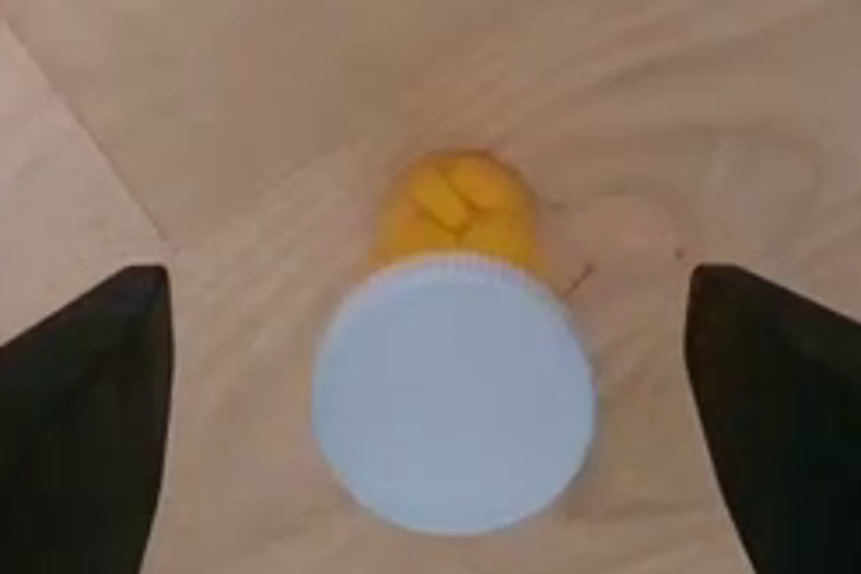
### How far should the jaws open to grab the white cap (centimetres)?
2.4 centimetres

### Depth to the white cap, please. Use centimetres.
10.1 centimetres

